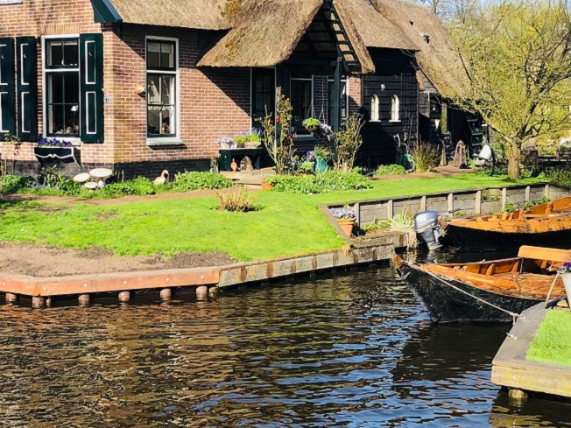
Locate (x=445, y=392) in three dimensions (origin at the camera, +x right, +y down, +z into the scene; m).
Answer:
(1.94, 2.17, 13.07)

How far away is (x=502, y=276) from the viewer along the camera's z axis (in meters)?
16.8

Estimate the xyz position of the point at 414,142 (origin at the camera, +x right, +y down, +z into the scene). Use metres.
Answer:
(4.56, -2.55, 37.74)

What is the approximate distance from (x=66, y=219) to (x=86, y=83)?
6099mm

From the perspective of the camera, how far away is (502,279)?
16464mm

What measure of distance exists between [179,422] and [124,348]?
11.0 feet

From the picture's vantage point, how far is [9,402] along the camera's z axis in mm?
12196

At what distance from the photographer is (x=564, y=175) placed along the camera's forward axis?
32401mm

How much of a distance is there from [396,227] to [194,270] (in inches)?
280

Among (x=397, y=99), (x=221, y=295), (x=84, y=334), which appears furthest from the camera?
(x=397, y=99)

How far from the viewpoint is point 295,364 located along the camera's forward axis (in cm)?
1410

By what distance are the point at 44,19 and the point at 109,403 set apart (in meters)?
16.7

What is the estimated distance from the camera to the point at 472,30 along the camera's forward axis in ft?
118

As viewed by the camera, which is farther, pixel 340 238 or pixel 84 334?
pixel 340 238

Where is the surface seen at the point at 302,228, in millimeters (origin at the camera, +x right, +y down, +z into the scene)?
(347, 302, 21981)

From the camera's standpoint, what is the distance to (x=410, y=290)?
19.4m

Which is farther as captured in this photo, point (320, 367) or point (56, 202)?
point (56, 202)

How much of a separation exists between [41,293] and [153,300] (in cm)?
187

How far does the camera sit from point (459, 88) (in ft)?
133

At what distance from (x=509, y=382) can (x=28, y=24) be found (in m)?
18.7

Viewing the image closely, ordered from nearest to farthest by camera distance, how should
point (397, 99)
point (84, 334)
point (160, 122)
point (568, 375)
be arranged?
point (568, 375) < point (84, 334) < point (160, 122) < point (397, 99)

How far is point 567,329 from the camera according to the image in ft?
44.3

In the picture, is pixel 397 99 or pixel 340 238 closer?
pixel 340 238
